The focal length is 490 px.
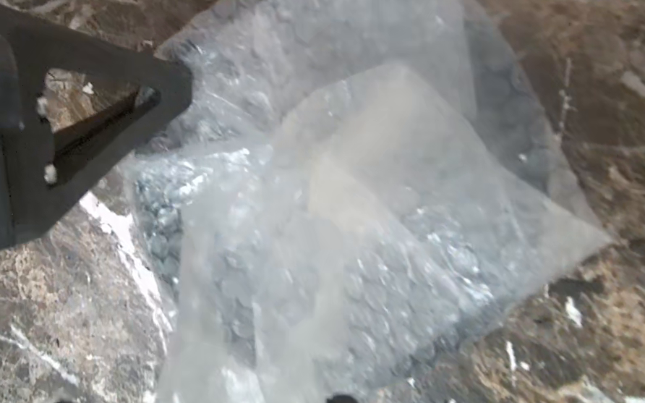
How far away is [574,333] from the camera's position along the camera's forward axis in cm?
21.7

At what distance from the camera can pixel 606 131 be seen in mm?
207

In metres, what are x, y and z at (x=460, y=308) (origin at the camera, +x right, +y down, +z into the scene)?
(0.046, 0.035, 0.199)

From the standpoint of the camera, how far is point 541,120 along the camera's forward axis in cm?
20.7

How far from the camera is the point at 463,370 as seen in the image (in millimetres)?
221

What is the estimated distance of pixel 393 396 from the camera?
225 millimetres

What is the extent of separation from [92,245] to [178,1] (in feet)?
0.390

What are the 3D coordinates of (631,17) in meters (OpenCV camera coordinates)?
(0.106, -0.063, 0.201)

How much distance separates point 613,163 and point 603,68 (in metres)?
0.033

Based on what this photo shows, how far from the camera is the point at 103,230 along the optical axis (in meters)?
0.225

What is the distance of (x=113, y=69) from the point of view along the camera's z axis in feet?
0.478

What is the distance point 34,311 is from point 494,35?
0.244 meters

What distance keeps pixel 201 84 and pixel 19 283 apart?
14.4cm

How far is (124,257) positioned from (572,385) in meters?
0.189

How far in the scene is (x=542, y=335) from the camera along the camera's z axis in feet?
0.714

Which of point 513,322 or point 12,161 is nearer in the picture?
point 12,161

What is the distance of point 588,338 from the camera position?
0.711 ft

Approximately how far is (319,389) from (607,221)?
0.394 feet

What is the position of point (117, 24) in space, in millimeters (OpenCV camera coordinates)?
(-97, -78, 211)
